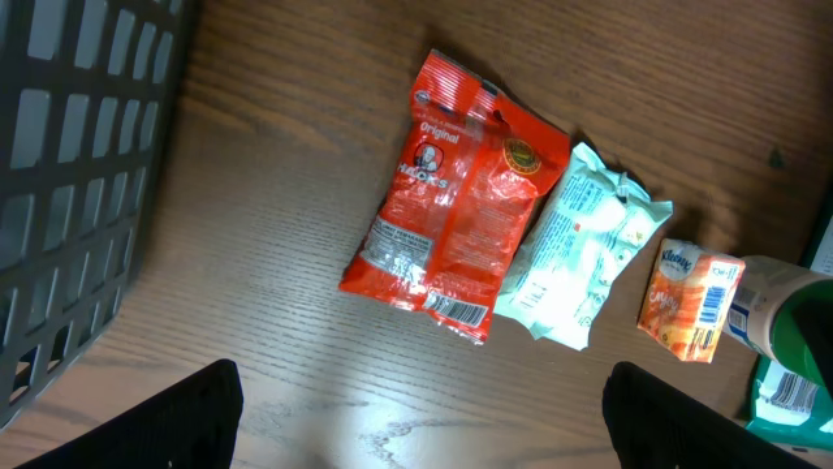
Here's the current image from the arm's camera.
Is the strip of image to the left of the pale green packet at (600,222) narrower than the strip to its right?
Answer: no
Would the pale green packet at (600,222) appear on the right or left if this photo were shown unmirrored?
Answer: right
